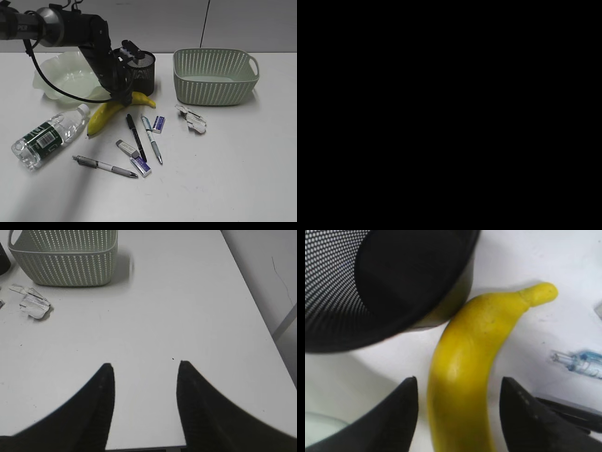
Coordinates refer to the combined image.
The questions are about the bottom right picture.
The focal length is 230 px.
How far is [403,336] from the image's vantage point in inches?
6.14

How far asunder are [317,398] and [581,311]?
0.613 feet

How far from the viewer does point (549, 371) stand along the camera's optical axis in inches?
5.89

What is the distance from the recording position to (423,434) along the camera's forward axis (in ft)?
0.512

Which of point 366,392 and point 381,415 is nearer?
point 381,415

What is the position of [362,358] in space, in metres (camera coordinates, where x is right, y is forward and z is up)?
(-0.063, 0.158, -0.018)

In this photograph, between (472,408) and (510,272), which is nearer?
(472,408)

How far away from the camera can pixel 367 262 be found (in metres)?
0.150

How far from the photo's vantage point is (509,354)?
0.495 ft

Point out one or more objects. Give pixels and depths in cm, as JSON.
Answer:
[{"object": "pen holder", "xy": [375, 280], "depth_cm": 15.0}, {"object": "banana", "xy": [467, 359], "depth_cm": 12.2}]

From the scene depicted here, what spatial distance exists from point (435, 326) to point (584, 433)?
10.2 cm

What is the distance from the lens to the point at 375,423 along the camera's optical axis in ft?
0.250

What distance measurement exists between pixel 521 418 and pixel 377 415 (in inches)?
2.10

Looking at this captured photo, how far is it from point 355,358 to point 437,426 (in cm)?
7.6

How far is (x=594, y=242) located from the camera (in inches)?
5.76

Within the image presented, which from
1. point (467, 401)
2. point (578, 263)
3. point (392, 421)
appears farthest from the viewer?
point (578, 263)

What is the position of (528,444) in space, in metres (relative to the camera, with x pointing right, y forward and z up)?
(0.026, 0.079, -0.039)

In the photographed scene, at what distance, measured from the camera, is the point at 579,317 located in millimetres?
148
